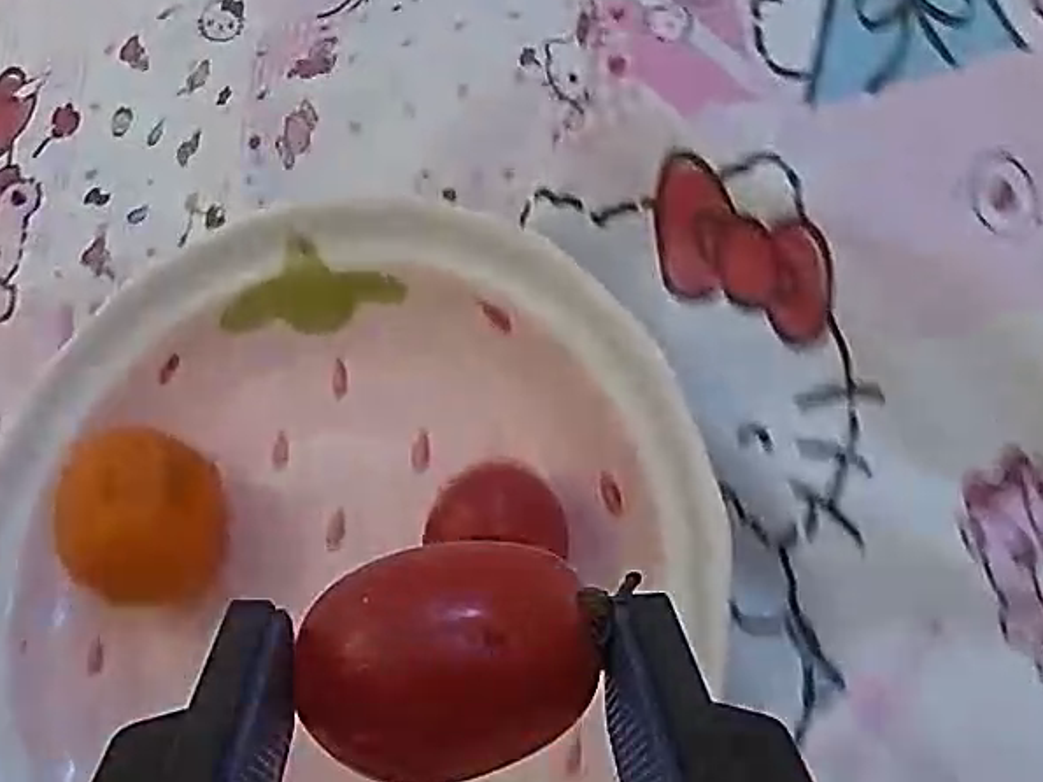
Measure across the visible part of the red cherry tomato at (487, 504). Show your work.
Physical size ≈ 2.5 cm
Edge pixels: (437, 498), (563, 513)
Apparent size = sqrt((563 - 437)^2 + (513 - 498)^2) = 127 px
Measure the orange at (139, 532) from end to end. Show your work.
Physical size ≈ 4.2 cm
Edge pixels: (139, 426), (139, 604)
Apparent size = 604 - 426 = 178 px
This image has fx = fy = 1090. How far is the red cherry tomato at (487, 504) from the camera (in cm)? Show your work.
Depth = focal length * physical size / apparent size = 1090 * 2.5 / 127 = 21.5 cm
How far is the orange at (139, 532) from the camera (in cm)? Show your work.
Depth = focal length * physical size / apparent size = 1090 * 4.2 / 178 = 25.7 cm
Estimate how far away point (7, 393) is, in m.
0.299
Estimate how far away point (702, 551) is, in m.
0.193
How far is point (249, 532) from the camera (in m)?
0.265
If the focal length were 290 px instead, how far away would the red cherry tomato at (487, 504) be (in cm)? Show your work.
Depth = focal length * physical size / apparent size = 290 * 2.5 / 127 = 5.7 cm
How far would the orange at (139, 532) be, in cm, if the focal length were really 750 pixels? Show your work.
Depth = focal length * physical size / apparent size = 750 * 4.2 / 178 = 17.7 cm
